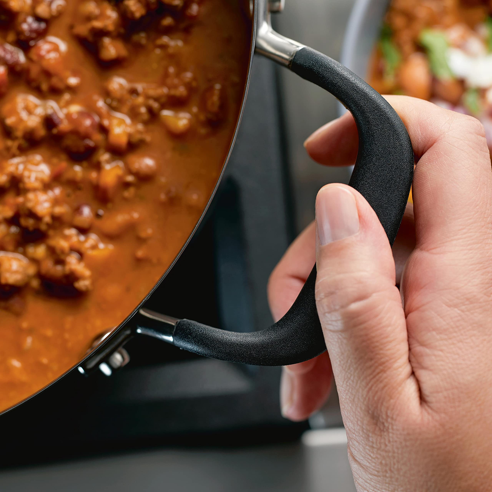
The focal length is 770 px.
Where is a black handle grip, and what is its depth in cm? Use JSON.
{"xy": [366, 178], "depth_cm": 22.1}
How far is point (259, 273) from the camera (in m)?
0.32
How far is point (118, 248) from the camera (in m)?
0.27
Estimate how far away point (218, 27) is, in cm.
27.2
